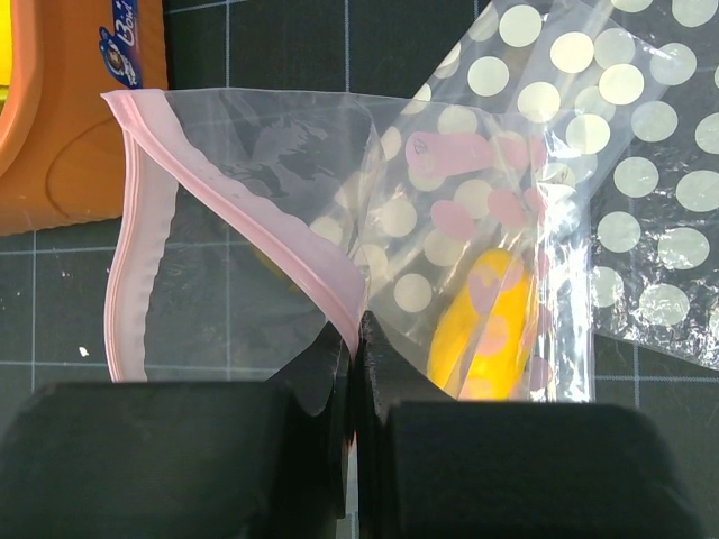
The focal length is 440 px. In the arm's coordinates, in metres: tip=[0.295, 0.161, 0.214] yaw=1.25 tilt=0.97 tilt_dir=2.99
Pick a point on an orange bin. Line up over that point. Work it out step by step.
Orange bin: at (79, 49)
Going straight down, the gripper lands at: (415, 311)
Error right in the picture ≈ -0.189 m
Error up in the picture ≈ 0.156 m
Picture right, in the arm's axes = (cos(yaw), sin(yaw)) = (cos(1.25), sin(1.25)) = (0.315, 0.949)
Picture up, in the arm's axes = (-sin(yaw), cos(yaw)) = (-0.949, 0.315)
Move = error right * picture right + error up * picture up = -0.189 * (0.315, 0.949) + 0.156 * (-0.949, 0.315) = (-0.208, -0.130) m
Goal = tip + move = (0.295, 0.161) + (-0.208, -0.130) = (0.087, 0.031) m
Length of the move = sqrt((-0.208)^2 + (-0.130)^2) = 0.245 m
Lined up before the move (within 0.02 m)? 0.245 >= 0.02, so no
